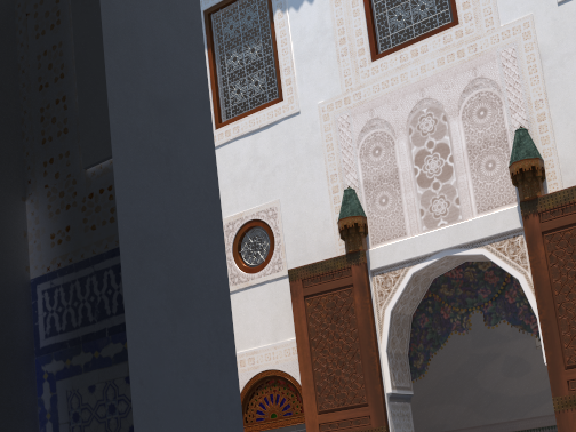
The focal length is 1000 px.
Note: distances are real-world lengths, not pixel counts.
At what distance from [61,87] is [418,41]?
5.51 metres

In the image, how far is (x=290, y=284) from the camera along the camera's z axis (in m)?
6.68

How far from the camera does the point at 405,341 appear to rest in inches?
253

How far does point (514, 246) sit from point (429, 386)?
3057 millimetres

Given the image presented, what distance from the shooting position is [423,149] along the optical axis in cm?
637

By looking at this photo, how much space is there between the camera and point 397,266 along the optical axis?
633cm

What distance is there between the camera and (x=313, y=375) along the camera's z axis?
646 centimetres

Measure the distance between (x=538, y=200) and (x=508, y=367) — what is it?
2.83m

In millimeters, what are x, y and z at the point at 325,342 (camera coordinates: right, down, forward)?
(241, 819, 6456)

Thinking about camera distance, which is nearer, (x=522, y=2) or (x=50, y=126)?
(x=50, y=126)

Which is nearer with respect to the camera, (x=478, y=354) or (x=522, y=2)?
(x=522, y=2)

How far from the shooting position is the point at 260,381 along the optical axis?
22.5 ft

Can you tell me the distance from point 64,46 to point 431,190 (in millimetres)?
5172

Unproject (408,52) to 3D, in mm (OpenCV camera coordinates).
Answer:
(767, -1039, 6565)

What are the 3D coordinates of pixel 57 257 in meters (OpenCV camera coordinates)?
(-0.27, 0.05, 1.18)

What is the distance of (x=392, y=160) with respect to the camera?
6.49 meters

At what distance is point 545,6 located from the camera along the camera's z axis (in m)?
6.04

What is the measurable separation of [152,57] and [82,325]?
32 centimetres

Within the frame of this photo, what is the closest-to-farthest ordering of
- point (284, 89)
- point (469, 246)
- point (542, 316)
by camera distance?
point (542, 316) < point (469, 246) < point (284, 89)

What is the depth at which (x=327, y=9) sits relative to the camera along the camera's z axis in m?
7.05

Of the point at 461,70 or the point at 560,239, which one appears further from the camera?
the point at 461,70

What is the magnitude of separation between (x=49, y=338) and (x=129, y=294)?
0.32m

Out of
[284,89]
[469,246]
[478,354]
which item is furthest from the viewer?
[478,354]
